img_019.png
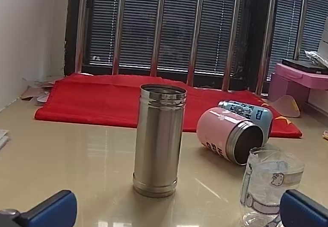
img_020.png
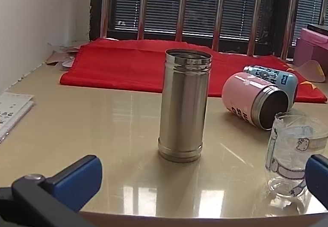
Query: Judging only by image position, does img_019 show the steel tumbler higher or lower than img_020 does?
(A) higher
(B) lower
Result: (B) lower
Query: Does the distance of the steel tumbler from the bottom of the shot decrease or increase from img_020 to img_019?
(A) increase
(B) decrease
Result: (B) decrease
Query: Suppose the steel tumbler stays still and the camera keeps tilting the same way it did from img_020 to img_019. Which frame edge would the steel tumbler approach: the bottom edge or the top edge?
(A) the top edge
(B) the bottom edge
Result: (B) the bottom edge
